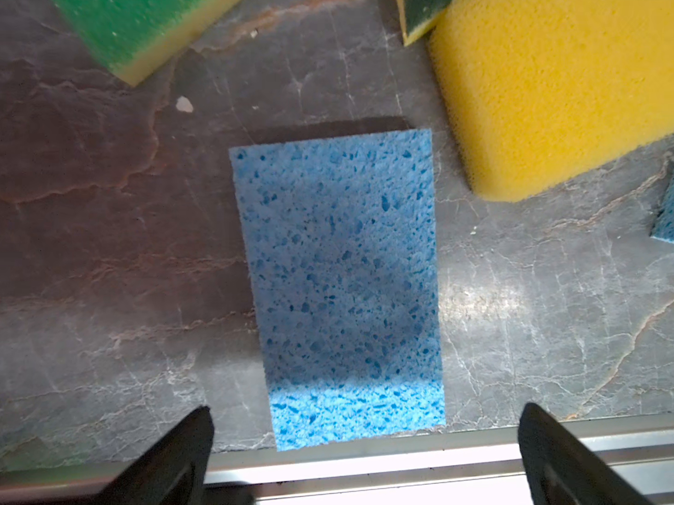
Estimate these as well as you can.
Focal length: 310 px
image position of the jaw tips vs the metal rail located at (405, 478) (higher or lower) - Higher.
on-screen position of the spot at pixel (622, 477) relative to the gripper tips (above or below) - Below.
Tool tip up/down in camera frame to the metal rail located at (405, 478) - Down.
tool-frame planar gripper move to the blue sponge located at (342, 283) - Left 0.9 centimeters, then up 1.8 centimeters.
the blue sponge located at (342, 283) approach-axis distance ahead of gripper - 4.5 centimeters.
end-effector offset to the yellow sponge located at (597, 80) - Right 8.2 centimeters, then up 8.7 centimeters, then forward 6.1 centimeters.
